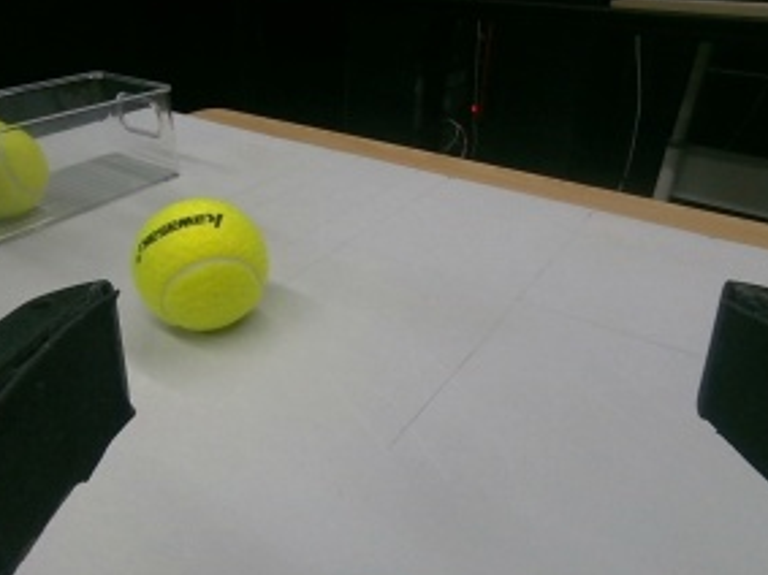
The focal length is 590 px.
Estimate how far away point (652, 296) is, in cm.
33.1
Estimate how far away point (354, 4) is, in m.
1.192
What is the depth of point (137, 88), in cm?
47.1
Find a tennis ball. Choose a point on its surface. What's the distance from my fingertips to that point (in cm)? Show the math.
Where the fingertips would meet: pixel (409, 318), depth: about 11.2 cm
Tennis ball: pixel (202, 250), depth: about 26.5 cm
Ahead = object depth - fingertip depth = 26.5 - 11.2 = 15.3 cm
Right of the fingertips: about -8.1 cm
Down from the fingertips: about -2.1 cm
Distance = sqrt(ahead^2 + right^2 + down^2) = sqrt(15.3^2 + (-8.1)^2 + (-2.1)^2) = 17.4 cm
